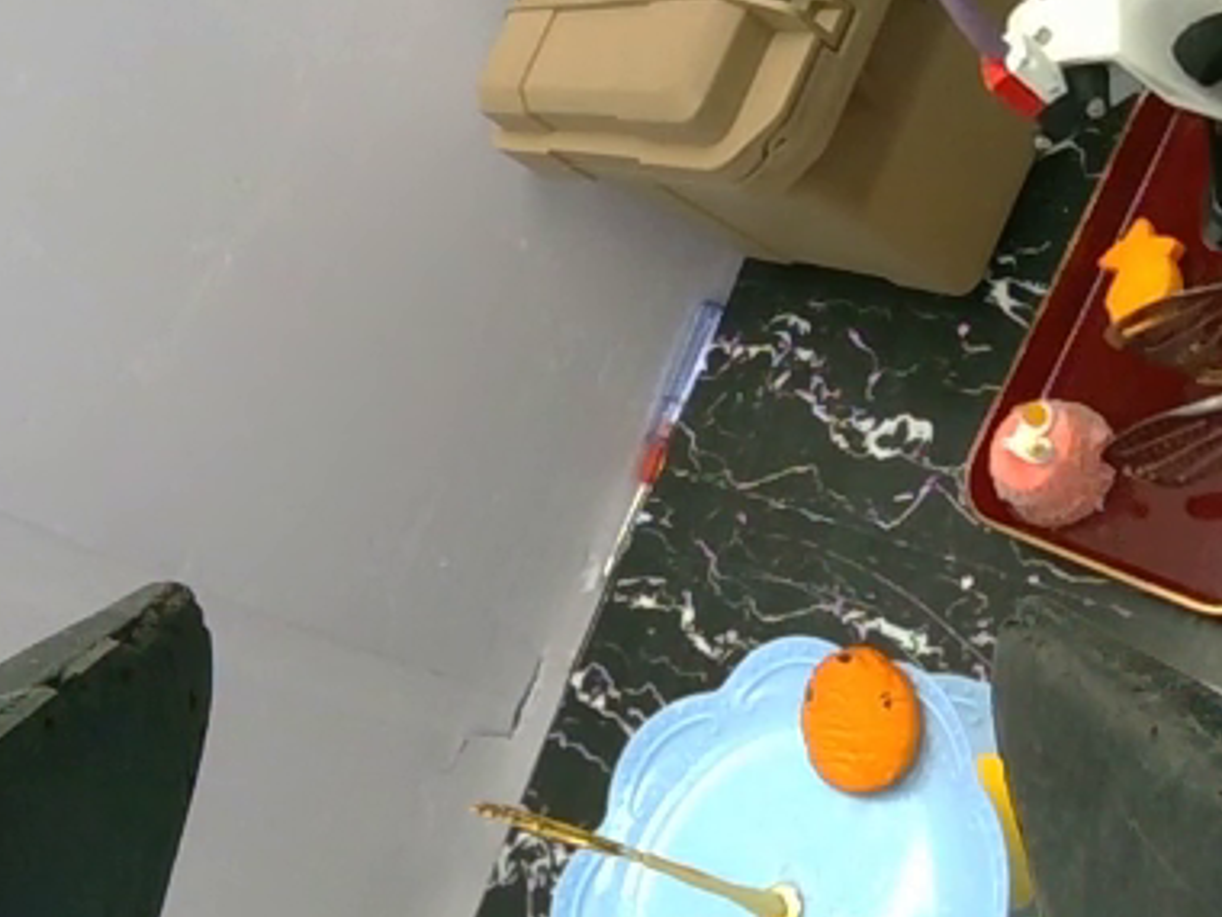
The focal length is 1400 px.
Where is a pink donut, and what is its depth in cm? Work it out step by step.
Location: (1046, 461)
Edges: (1051, 400), (1051, 526)
Span in the image = 526 - 400 = 126 px
True span ≈ 5.4 cm
Depth = focal length * true span / span in the image = 1400 * 5.4 / 126 = 60.0 cm
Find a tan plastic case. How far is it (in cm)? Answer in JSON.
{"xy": [731, 69], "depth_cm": 58.1}
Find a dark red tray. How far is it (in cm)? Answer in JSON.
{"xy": [1207, 545], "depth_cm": 55.8}
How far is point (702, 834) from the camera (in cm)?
42.6
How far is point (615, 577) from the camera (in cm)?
85.1
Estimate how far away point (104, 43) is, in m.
0.687
